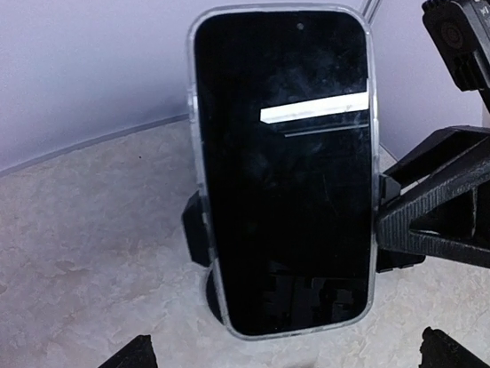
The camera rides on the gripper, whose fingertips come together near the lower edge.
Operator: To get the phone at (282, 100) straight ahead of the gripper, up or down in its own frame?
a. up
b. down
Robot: a. up
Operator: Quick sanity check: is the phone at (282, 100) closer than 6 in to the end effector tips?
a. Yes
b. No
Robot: a. Yes
